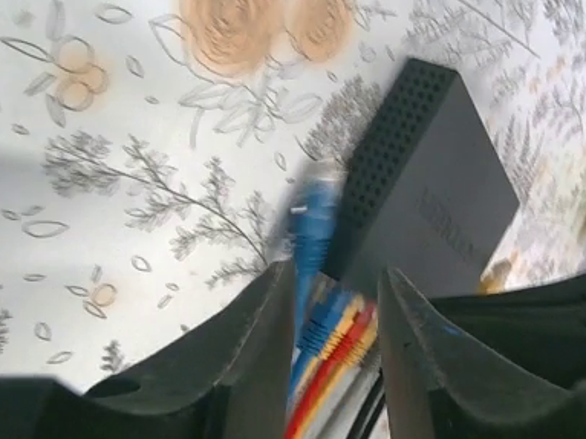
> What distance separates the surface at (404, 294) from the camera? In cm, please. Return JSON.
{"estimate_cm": 11.9}
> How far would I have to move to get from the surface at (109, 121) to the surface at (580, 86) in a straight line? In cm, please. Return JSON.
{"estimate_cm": 40.9}
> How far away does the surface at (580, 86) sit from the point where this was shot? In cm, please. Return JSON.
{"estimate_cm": 45.4}
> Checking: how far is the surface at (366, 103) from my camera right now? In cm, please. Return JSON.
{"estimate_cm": 24.5}
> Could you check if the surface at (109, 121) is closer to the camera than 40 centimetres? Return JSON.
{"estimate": true}
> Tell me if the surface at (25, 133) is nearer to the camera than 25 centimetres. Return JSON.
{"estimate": true}
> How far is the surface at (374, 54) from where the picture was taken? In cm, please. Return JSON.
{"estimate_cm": 23.5}
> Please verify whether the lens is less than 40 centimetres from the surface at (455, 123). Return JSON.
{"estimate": true}
